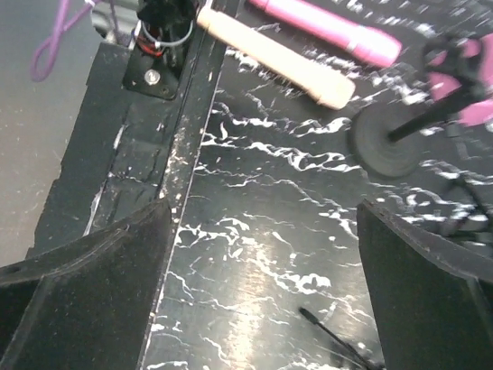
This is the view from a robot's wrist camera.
Select left or right: which side of the hand is the round-base stand at pixel (388, 159) on in the photo?
a: left b: right
b
With the gripper held still, toward which side of the image should the pink mic be moved to come in line with it?
a: left b: right
a
To be placed on the round-base stand at pixel (388, 159), does the pink mic have to go down or up in the frame?
a: up b: down
b
